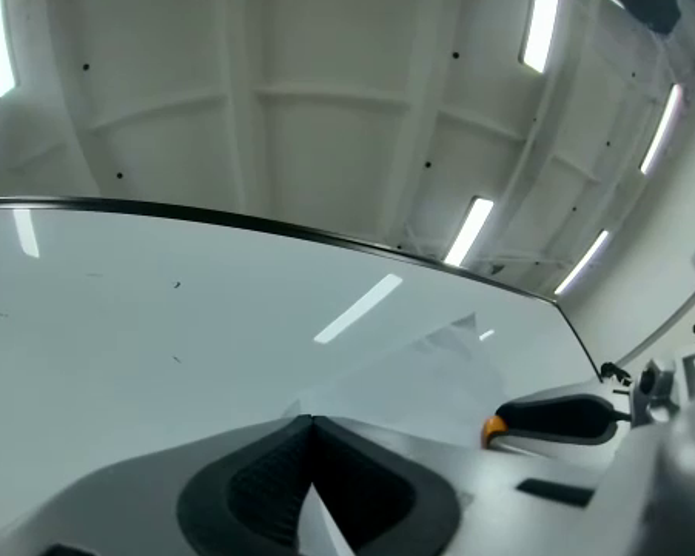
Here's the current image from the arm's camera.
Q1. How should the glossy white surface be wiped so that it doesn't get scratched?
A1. Gently, with a soft cloth

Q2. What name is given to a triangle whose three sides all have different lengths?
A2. A scalene triangle

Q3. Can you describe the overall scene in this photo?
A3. A gripper with black-lined fingers is close to a glossy white surface with a dark rim, which has a few small dark marks on it. Above it is a pale ceiling with raised ribs and several bright strip lights. Another tool-like object with a black inner part and an orange tip is visible at the right.

Q4. Estimate how far from the lens the point at (x=493, y=432) is. Give it in m.
A4. 0.14 m

Q5. Find the depth of pixel (x=319, y=100). Give it in m.
A5. 1.87 m

Q6. How far is pixel (x=507, y=153) from pixel (x=319, y=100) in m?
A6. 2.15 m

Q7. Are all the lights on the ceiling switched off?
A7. No, several strip lights are glowing brightly.

Q8. What's the distance between pixel (x=424, y=338) and the point at (x=493, y=432) in m?
A8. 0.09 m

